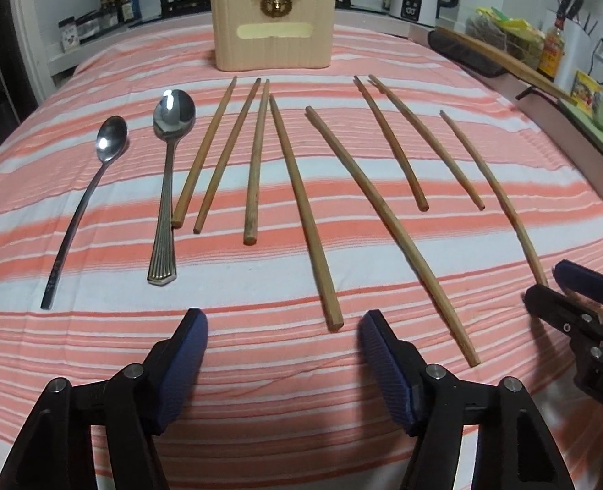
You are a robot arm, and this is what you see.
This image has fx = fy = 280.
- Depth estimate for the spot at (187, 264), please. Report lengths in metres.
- That's 0.135 metres.
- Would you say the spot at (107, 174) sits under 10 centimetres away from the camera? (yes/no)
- no
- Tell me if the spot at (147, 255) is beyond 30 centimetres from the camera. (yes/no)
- no
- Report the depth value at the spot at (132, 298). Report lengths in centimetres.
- 12.0 centimetres from the camera.
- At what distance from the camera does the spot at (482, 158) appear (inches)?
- I'd estimate 8.6 inches.
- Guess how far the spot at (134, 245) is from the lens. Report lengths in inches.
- The depth is 5.5 inches.
